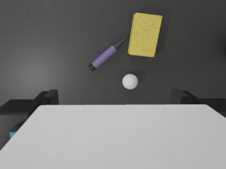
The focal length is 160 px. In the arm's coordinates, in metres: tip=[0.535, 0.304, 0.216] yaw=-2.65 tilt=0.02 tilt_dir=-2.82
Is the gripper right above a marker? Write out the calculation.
Marker: at (106, 55)
Where the gripper would land: (104, 57)
Offset right in the image ≈ 0.003 m
Offset up in the image ≈ 0.006 m
Image right, in the arm's axes = (cos(yaw), sin(yaw)) = (cos(-2.65), sin(-2.65)) = (-0.882, -0.472)
Image up, in the arm's axes = (-sin(yaw), cos(yaw)) = (0.472, -0.882)
Move = offset right × image right + offset up × image up = 0.003 × (-0.882, -0.472) + 0.006 × (0.472, -0.882) = (0.000, -0.007) m
Target = tip + move = (0.535, 0.304) + (0.000, -0.007) = (0.535, 0.297) m
Length of the move = √(0.000² + (-0.007)²) = 0.007 m
Lined up (within 0.02 m)? 0.007 < 0.02, so yes
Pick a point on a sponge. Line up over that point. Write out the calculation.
Sponge: at (144, 34)
Where the gripper would land: (104, 57)
Offset right in the image ≈ 0.091 m
Offset up in the image ≈ 0.054 m
Image right, in the arm's axes = (cos(yaw), sin(yaw)) = (cos(-2.65), sin(-2.65)) = (-0.882, -0.472)
Image up, in the arm's axes = (-sin(yaw), cos(yaw)) = (0.472, -0.882)
Move = offset right × image right + offset up × image up = 0.091 × (-0.882, -0.472) + 0.054 × (0.472, -0.882) = (-0.055, -0.091) m
Target = tip + move = (0.535, 0.304) + (-0.055, -0.091) = (0.480, 0.213) m
Length of the move = √((-0.055)² + (-0.091)²) = 0.106 m
Already lined up (within 0.02 m)? 0.106 ≥ 0.02, so no
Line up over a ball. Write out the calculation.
Ball: at (130, 81)
Where the gripper would land: (104, 57)
Offset right in the image ≈ 0.062 m
Offset up in the image ≈ -0.057 m
Image right, in the arm's axes = (cos(yaw), sin(yaw)) = (cos(-2.65), sin(-2.65)) = (-0.882, -0.472)
Image up, in the arm's axes = (-sin(yaw), cos(yaw)) = (0.472, -0.882)
Move = offset right × image right + offset up × image up = 0.062 × (-0.882, -0.472) + (-0.057) × (0.472, -0.882) = (-0.082, 0.021) m
Target = tip + move = (0.535, 0.304) + (-0.082, 0.021) = (0.453, 0.325) m
Length of the move = √((-0.082)² + 0.021²) = 0.085 m
Already lined up (within 0.02 m)? 0.085 ≥ 0.02, so no
